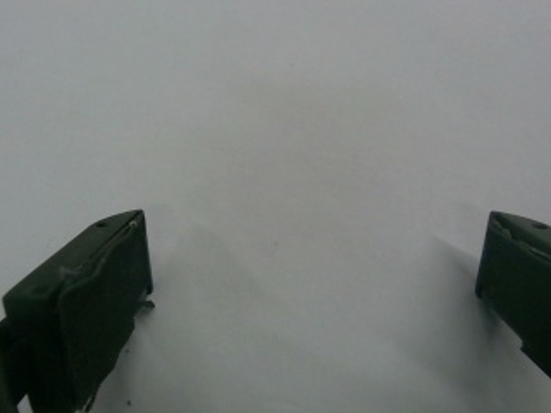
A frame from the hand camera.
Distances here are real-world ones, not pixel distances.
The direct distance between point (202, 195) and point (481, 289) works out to 80 mm.
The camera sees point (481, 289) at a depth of 92 mm.
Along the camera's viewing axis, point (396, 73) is 139 mm out.
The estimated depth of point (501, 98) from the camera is 135 mm.
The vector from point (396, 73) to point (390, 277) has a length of 80 mm.
